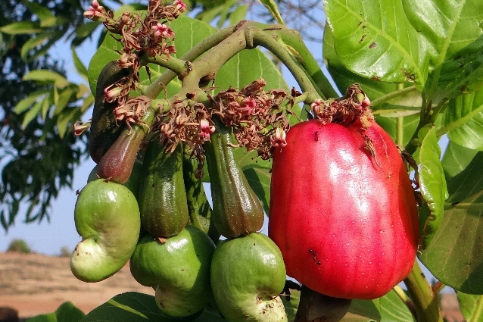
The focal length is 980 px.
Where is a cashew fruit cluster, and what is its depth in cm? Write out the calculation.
Position in the image: (250, 266)
Edges: (77, 202), (416, 236)
Size in the image = √((416 - 77)² + (236 - 202)²) = 341 px
True size ≈ 12.4 cm
Depth = focal length · true size / size in the image = 980 · 12.4 / 341 = 35.6 cm
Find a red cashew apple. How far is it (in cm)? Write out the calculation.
Position in the image: (343, 209)
Edges: (317, 120), (369, 298)
Size in the image = √((369 - 317)² + (298 - 120)²) = 185 px
True size ≈ 6.9 cm
Depth = focal length · true size / size in the image = 980 · 6.9 / 185 = 36.6 cm
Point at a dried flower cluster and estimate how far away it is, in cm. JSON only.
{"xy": [138, 39], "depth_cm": 35.2}
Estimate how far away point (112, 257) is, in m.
0.338
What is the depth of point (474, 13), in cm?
40.6
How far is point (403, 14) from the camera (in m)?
0.400
